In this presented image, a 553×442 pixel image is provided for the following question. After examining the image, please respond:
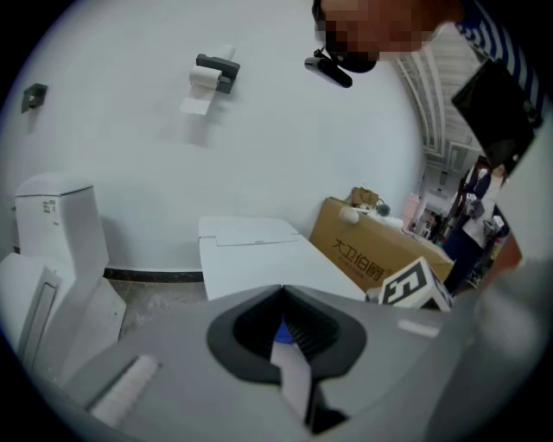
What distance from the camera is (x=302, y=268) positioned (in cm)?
36.7

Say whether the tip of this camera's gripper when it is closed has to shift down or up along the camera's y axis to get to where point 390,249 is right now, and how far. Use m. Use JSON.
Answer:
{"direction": "down", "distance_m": 0.085}

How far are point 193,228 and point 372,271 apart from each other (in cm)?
94.2

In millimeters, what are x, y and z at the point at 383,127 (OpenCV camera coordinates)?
(1032, -927, 919)

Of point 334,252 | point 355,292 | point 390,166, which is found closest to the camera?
point 355,292

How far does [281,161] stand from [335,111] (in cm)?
52.9

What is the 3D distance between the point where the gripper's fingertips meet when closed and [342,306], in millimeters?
56

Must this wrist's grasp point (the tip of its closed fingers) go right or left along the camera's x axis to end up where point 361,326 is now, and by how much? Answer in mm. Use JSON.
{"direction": "right", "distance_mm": 29}

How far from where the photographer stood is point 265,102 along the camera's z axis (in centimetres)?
48.8

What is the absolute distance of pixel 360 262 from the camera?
2.064 ft

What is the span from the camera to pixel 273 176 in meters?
0.673

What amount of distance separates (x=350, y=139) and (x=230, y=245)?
1.043 meters

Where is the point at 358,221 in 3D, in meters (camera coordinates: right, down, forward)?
(0.440, 0.007, 0.662)

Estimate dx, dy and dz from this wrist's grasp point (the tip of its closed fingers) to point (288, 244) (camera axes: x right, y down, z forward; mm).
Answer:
(24, 36, 357)

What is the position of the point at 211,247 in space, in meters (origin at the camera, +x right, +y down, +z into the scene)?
(-0.188, 0.075, 0.331)

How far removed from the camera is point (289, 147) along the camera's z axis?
0.641 m

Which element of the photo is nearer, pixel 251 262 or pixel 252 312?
pixel 252 312

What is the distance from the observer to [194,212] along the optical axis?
562 mm

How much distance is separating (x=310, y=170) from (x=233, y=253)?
2.167 ft

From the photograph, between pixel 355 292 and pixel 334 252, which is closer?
pixel 355 292

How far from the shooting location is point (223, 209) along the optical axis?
0.622 m

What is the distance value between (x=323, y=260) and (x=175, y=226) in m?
0.681

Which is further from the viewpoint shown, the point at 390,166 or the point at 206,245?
the point at 390,166

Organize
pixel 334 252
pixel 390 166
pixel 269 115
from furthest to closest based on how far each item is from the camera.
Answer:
pixel 390 166 → pixel 334 252 → pixel 269 115

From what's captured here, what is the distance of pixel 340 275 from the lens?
14.98 inches

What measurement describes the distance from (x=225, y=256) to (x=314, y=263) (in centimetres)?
27.8

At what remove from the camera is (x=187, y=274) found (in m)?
0.651
